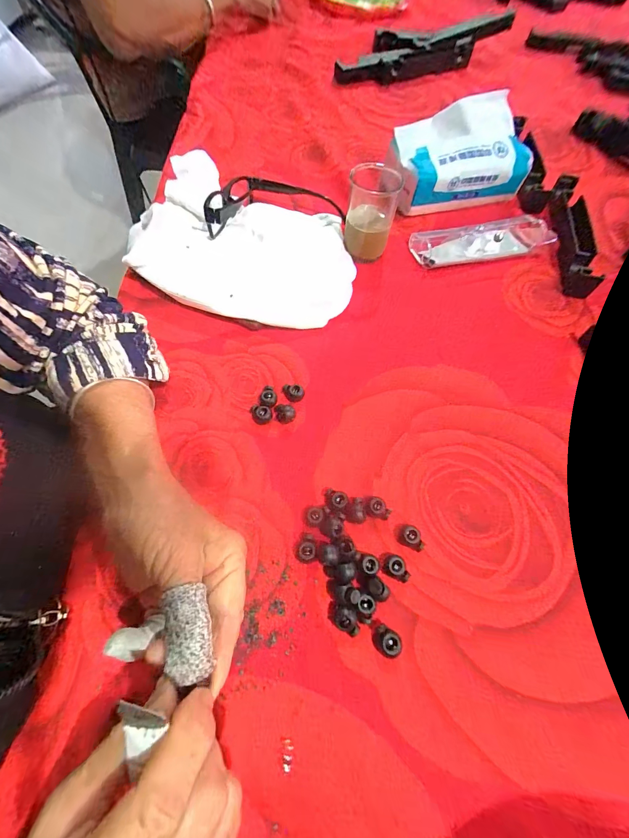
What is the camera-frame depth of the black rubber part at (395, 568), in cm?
23.7
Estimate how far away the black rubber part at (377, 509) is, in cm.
25.6
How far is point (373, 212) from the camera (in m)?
0.335
